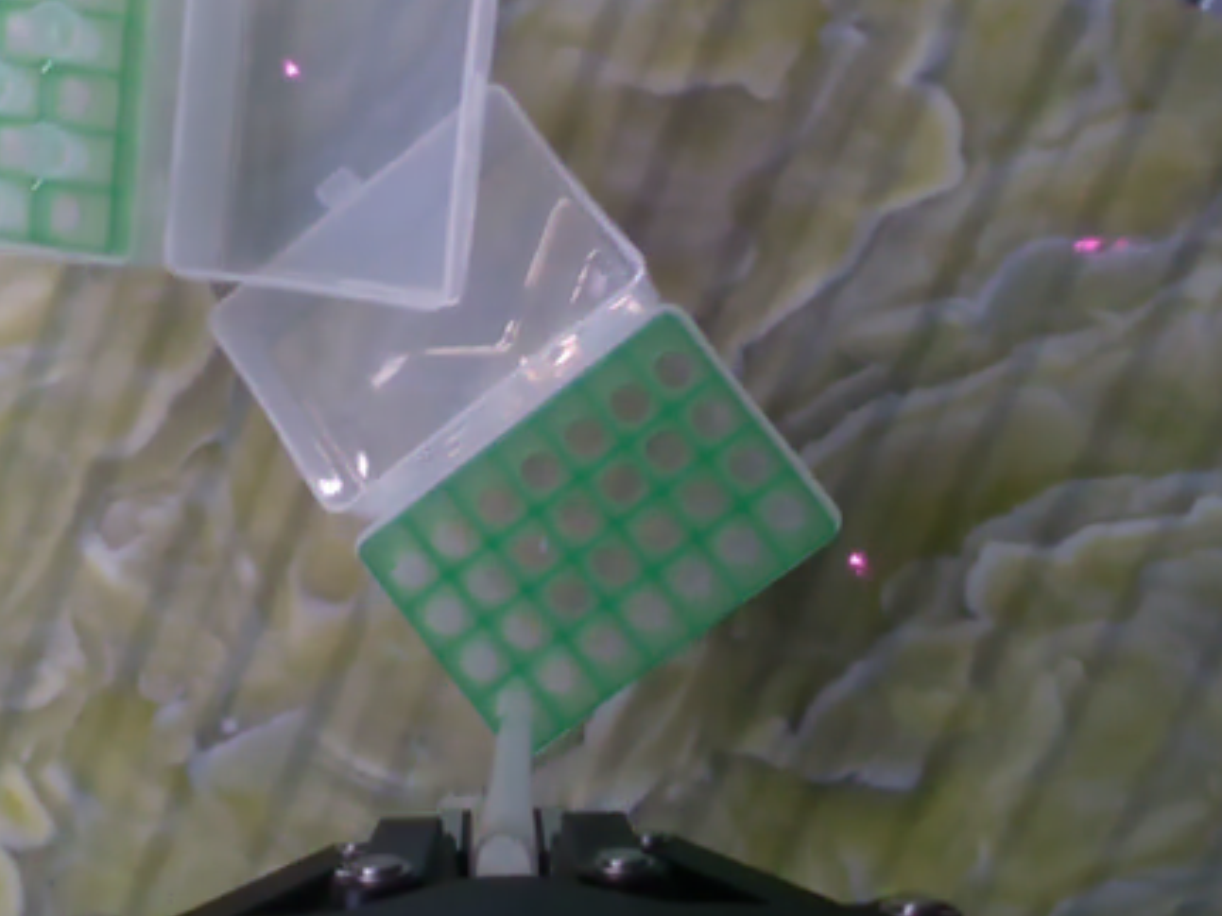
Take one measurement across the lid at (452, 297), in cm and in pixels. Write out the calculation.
Physical size ~ 13.8 cm
Edges: (281, 433), (584, 194)
Size in pixels = sqrt((584 - 281)**2 + (433 - 194)**2) = 386 px
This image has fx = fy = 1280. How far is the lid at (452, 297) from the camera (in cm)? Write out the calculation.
Distance from the camera = focal length * physical size / size in pixels = 1280 * 13.8 / 386 = 45.8 cm
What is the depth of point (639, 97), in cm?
49.1
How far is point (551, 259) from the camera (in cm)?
45.8
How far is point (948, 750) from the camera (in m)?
0.517
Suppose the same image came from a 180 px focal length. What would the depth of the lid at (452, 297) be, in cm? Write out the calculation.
Distance from the camera = focal length * physical size / size in pixels = 180 * 13.8 / 386 = 6.4 cm
